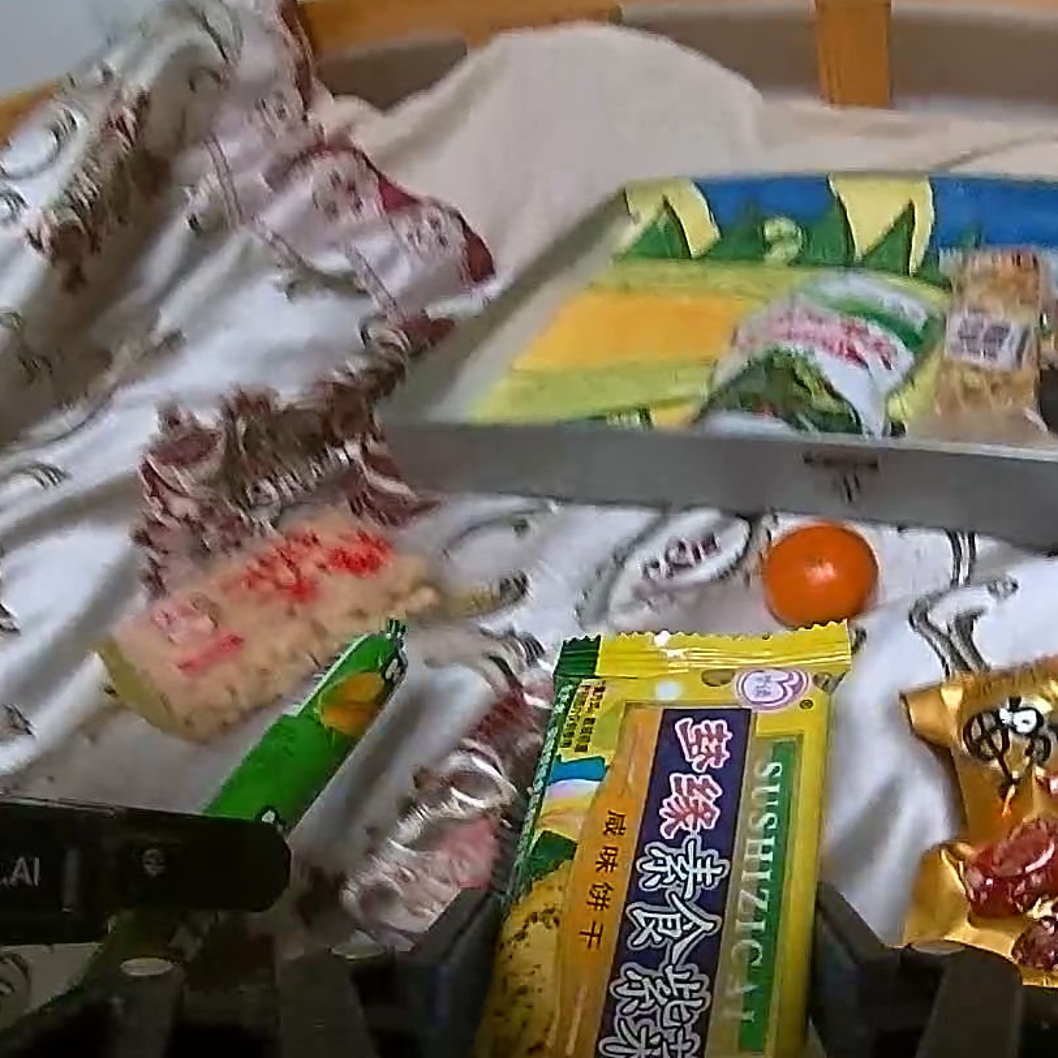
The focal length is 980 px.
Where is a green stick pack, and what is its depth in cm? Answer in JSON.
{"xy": [326, 729], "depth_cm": 20.8}
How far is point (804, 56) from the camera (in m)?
0.534
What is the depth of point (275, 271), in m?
0.457
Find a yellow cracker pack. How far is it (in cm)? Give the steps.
Pixel: (678, 859)
Opposite edges: (510, 883), (812, 913)
Size in the image = sqrt((812 - 510)**2 + (913 - 883)**2) = 303 px
True size ~ 4.4 cm
Distance = focal length * true size / size in the image = 980 * 4.4 / 303 = 14.2 cm
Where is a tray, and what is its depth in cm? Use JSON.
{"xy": [899, 487], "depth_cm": 29.3}
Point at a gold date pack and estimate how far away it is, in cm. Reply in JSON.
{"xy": [1049, 807], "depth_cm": 19.6}
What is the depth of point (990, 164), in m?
0.454
